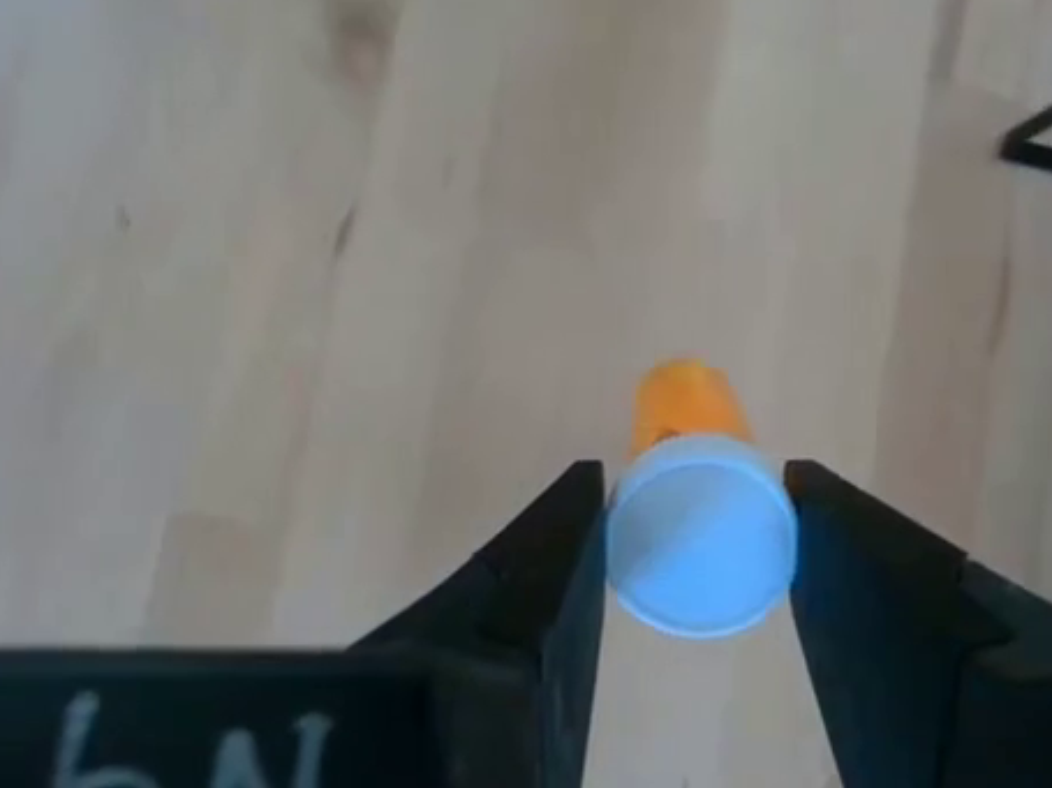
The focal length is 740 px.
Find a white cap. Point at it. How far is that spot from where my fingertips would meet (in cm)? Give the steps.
Where the fingertips would meet: at (685, 495), depth ~ 10.9 cm
White cap: at (701, 518), depth ~ 9.2 cm
Forward = object depth - fingertip depth = 9.2 - 10.9 = -1.7 cm
Right of the fingertips ~ 0.0 cm
Down from the fingertips ~ 0.0 cm
Straight-line distance = sqrt(forward**2 + right**2 + down**2) = sqrt((-1.7)**2 + 0.0**2 + 0.0**2) = 1.7 cm
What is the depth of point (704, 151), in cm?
32.5
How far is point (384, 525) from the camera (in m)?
0.299
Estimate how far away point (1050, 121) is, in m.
0.304
